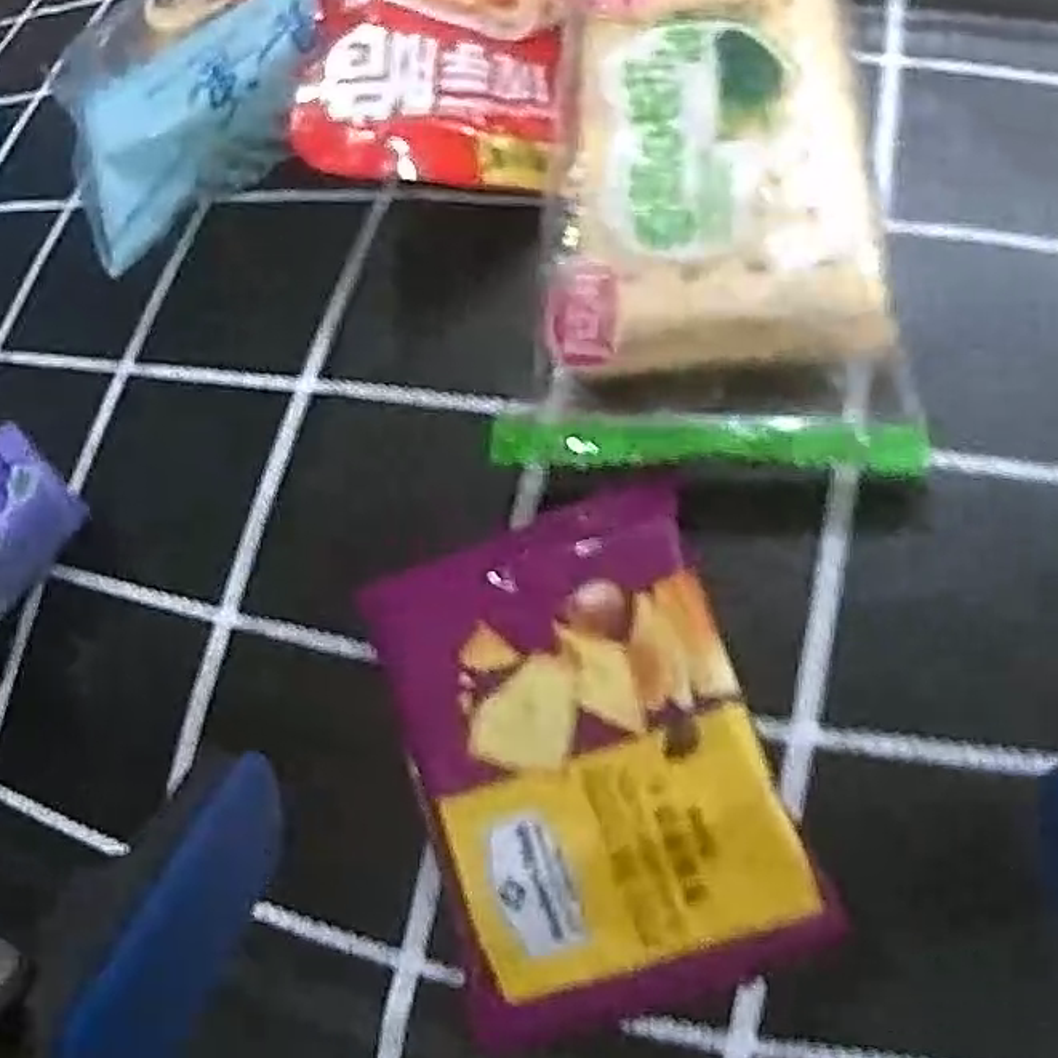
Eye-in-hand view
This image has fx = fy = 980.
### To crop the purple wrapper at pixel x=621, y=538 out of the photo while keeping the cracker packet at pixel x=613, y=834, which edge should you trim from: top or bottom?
top

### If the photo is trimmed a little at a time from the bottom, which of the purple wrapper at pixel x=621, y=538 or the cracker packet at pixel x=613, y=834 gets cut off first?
the cracker packet

